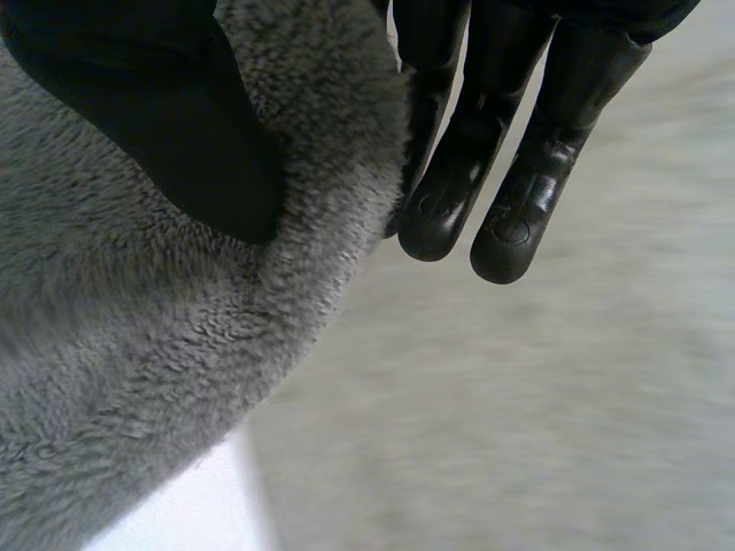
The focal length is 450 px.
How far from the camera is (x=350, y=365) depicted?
576 mm

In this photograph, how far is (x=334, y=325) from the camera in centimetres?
58.4

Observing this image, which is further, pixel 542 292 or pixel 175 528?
pixel 542 292

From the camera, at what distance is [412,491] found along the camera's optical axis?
54.8 centimetres

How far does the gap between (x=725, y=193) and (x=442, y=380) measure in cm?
40.7

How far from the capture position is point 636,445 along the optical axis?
519 millimetres

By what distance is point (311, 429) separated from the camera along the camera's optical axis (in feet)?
1.88

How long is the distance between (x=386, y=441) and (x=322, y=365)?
12.3cm

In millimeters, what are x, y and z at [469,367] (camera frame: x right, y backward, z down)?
(130, -556, 118)

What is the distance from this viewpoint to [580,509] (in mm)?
520

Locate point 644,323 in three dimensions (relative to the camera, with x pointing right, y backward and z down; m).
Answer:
(0.334, -0.533, 0.061)

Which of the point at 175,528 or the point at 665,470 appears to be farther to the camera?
the point at 665,470

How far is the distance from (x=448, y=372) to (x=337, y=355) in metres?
0.14

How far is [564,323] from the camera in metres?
0.55

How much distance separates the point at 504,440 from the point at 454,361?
0.361ft

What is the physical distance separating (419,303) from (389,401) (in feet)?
0.42

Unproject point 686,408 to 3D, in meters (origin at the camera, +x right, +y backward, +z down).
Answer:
(0.372, -0.517, 0.157)

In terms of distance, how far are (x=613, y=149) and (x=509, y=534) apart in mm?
484

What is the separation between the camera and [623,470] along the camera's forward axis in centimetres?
51.9

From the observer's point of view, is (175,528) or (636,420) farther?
(636,420)

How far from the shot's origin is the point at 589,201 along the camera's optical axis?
0.56 meters
